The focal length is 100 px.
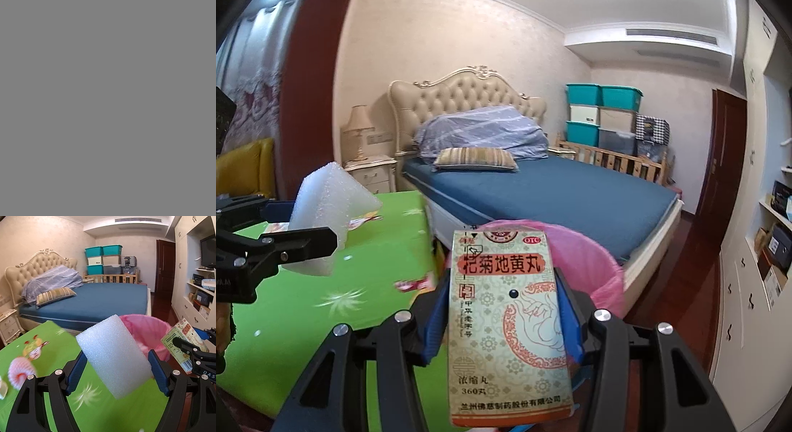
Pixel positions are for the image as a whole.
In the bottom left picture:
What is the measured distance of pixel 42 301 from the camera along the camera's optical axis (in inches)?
43.38

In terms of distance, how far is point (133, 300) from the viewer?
1095mm

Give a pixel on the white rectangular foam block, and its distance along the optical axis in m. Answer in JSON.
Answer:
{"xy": [112, 357], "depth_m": 0.097}

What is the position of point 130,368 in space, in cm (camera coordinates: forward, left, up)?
(9.5, -2.1, -4.4)

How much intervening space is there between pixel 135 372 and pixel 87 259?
3.915 metres

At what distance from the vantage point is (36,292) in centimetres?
128.3

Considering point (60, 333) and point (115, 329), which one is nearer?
point (115, 329)

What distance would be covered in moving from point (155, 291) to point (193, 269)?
2.245 metres

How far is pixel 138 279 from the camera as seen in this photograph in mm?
3162

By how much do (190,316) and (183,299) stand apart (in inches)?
21.17

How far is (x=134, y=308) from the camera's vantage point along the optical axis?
90.9 cm

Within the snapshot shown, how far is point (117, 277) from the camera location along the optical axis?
9.647ft

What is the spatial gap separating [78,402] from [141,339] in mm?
393

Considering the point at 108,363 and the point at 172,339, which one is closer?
the point at 108,363

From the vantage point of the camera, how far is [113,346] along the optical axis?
0.329 feet

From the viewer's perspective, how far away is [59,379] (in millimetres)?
63

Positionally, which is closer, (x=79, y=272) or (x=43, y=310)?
(x=43, y=310)

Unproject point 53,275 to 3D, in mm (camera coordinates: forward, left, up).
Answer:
(1518, 966, 836)
